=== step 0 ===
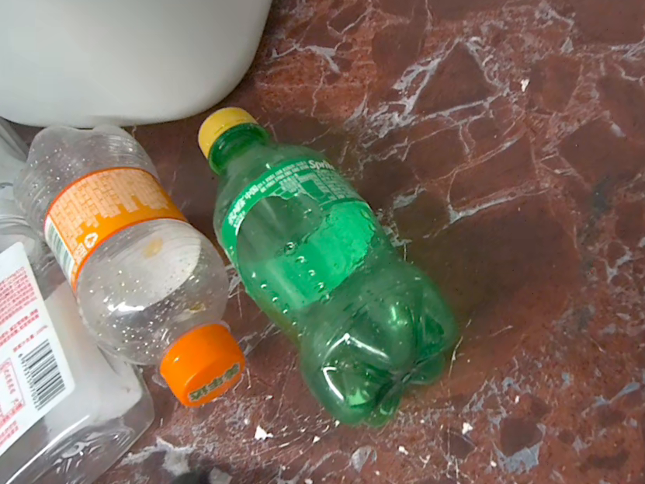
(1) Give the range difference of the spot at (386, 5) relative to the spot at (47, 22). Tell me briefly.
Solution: Close to 2.3 in.
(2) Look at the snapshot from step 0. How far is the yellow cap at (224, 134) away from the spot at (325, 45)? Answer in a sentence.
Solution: I get 3.6 in.
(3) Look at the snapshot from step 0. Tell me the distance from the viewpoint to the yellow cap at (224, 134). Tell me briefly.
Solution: 10.6 in, roughly.
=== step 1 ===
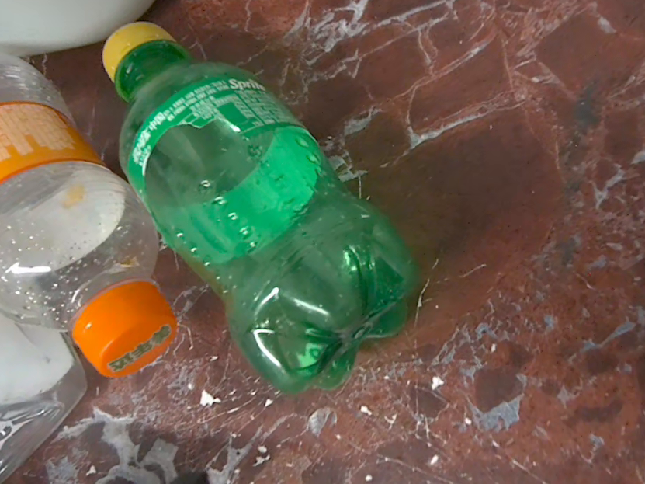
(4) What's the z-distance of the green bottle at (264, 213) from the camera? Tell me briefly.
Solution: Depth: 6.8 in.
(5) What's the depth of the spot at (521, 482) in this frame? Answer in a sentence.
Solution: The spot at (521, 482) sits about 6.9 in away.
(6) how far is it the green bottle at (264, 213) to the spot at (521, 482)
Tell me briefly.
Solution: Estimated: 4.7 in.
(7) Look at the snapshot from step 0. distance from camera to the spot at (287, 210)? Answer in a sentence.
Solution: The depth is 8.7 in.
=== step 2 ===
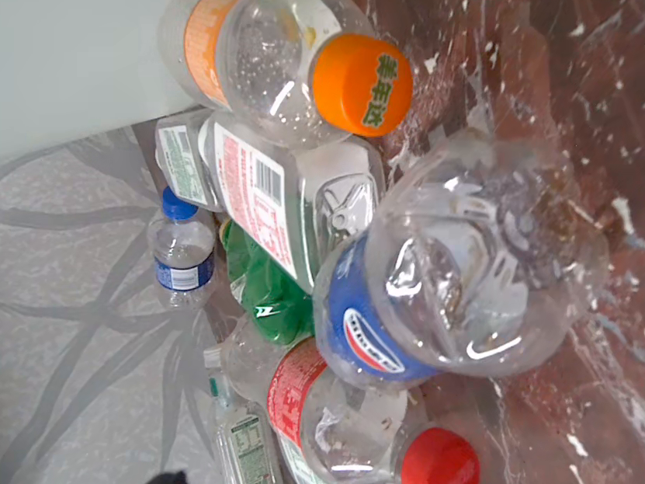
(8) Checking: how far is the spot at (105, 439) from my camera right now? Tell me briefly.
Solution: Estimated at 31.5 in.
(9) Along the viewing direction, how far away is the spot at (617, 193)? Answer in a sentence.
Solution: It's roughly 5.2 in from the lens.
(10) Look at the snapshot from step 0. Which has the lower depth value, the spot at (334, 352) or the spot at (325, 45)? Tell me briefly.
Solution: The spot at (334, 352).
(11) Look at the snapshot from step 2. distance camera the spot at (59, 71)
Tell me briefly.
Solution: 12.3 in.
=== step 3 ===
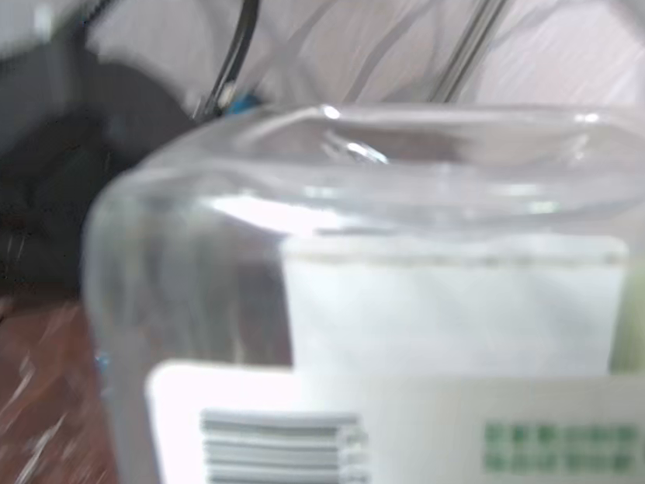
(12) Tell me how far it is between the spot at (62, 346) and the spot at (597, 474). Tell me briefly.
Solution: 22.6 in or so.
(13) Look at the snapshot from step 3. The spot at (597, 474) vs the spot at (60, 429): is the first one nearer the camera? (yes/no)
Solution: Yes
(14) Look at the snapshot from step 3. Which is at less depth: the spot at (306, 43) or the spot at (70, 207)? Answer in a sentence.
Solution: The spot at (70, 207) is nearer the lens.
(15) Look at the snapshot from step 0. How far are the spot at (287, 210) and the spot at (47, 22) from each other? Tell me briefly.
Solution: About 5.0 in.
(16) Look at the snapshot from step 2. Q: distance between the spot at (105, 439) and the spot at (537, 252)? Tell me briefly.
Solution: Close to 31.0 in.
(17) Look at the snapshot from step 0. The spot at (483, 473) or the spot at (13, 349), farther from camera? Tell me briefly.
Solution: The spot at (13, 349).
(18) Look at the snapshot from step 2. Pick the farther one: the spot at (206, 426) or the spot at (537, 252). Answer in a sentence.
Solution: It's the spot at (206, 426).
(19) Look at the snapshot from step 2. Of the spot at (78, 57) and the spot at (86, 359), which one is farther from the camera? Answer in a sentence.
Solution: The spot at (86, 359), it's more distant.
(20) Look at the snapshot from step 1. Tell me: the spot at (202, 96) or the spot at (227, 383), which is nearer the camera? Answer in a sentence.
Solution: The spot at (202, 96) is closer to the camera.
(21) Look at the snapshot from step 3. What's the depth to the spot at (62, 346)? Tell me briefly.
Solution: 22.0 in, roughly.
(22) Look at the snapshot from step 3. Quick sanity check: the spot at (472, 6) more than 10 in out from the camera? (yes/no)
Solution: Yes
